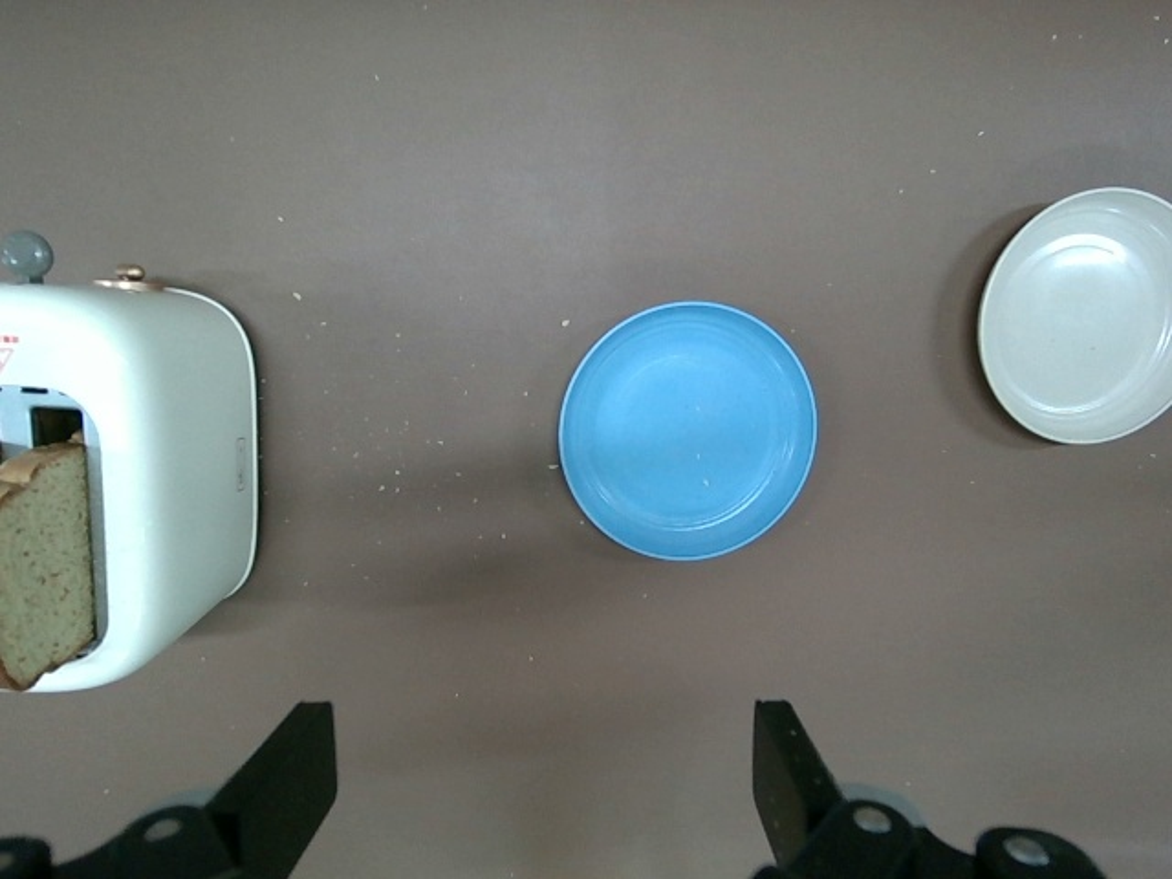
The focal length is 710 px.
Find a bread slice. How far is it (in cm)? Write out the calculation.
Position in the image: (46, 559)
Edge pixels: (47, 445), (47, 671)
Span in pixels = 671 - 445 = 226 px
True span ≈ 11.2 cm
Depth = focal length × true span / span in pixels = 710 × 11.2 / 226 = 35.2 cm
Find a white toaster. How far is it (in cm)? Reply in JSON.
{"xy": [132, 361], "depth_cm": 36.8}
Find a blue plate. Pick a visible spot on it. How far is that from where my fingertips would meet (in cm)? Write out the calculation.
Where the fingertips would meet: at (547, 715), depth ≈ 16.4 cm
Blue plate: at (689, 416), depth ≈ 55.3 cm
Forward = object depth - fingertip depth = 55.3 - 16.4 = 38.9 cm
Right of the fingertips ≈ 8.6 cm
Down from the fingertips ≈ -8.6 cm
Total distance = √(forward² + right² + down²) = √(38.9² + 8.6² + (-8.6)²) = 40.8 cm
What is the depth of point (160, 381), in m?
0.385
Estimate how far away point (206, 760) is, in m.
0.573
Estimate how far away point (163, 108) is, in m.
0.485
